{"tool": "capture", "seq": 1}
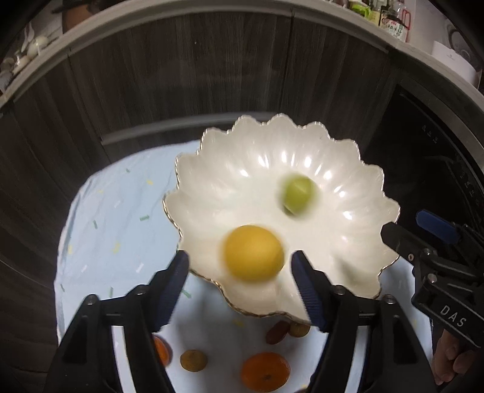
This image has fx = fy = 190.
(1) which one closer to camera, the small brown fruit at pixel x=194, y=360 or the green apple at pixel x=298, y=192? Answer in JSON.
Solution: {"answer": "small brown fruit"}
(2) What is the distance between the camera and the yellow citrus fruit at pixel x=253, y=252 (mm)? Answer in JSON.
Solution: {"answer_mm": 157}
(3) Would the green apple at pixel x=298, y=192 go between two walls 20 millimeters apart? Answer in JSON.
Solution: {"answer": false}
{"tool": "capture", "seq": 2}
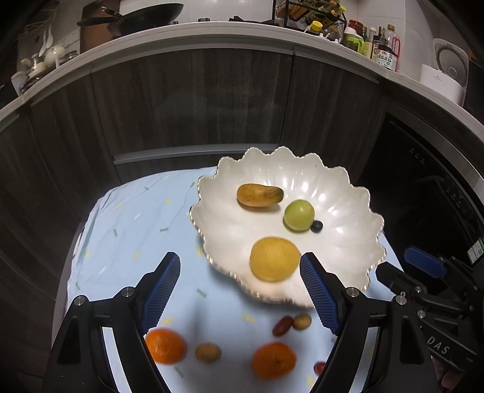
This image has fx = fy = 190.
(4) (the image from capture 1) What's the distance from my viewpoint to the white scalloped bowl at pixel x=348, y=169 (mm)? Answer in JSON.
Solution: {"answer_mm": 245}
